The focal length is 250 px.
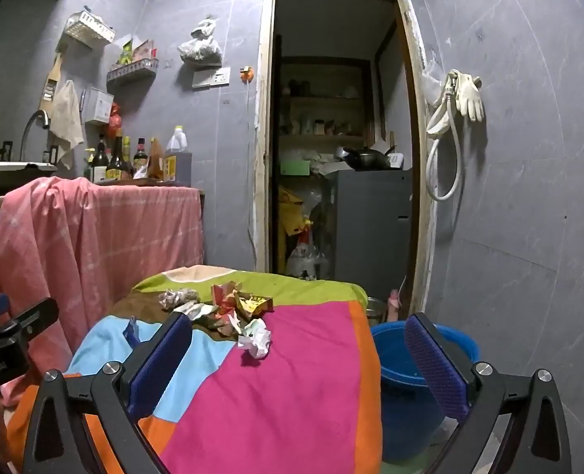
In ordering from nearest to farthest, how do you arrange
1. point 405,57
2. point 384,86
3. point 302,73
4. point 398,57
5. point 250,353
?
point 250,353
point 405,57
point 398,57
point 384,86
point 302,73

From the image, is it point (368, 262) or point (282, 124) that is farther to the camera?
point (282, 124)

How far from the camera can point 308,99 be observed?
6.872ft

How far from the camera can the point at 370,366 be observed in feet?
0.968

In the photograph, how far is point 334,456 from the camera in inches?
6.37

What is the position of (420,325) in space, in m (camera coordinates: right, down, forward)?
(0.054, 0.037, 0.092)

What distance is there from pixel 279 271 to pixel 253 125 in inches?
48.31

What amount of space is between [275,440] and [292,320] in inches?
9.17

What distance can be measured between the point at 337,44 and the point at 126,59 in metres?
1.760

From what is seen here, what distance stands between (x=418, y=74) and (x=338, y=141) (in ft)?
4.214

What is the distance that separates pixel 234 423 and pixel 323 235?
5.271 feet

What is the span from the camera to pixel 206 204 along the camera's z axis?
98.0 cm

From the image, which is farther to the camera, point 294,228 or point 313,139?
point 313,139

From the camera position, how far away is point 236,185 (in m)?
0.972

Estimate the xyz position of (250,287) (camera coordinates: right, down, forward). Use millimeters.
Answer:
(-94, 114, 561)

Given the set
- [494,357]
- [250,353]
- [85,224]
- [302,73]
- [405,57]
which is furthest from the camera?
[302,73]

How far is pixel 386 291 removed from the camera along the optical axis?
1389mm

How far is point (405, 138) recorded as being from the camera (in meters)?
1.502

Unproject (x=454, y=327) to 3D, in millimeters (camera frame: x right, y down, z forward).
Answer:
(694, 388, 873)

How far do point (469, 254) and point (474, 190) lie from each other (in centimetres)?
25.2

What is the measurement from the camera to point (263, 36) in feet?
2.835

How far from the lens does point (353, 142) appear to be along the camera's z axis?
2.140m
